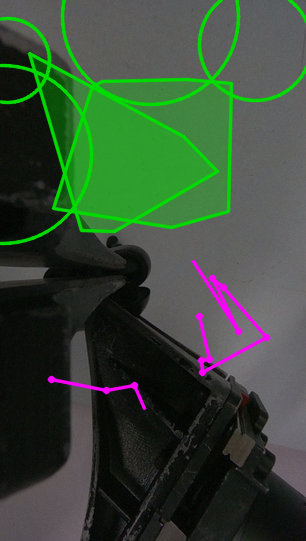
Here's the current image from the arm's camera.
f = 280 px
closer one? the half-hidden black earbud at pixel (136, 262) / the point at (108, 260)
the point at (108, 260)

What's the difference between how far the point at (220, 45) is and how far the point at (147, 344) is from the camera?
5.1 in

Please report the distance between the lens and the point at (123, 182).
12.9 in

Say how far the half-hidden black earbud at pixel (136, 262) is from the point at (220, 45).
9.4 in

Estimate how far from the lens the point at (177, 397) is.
4.4 in

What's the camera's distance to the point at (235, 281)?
15.3 in

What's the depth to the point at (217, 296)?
16.0 in

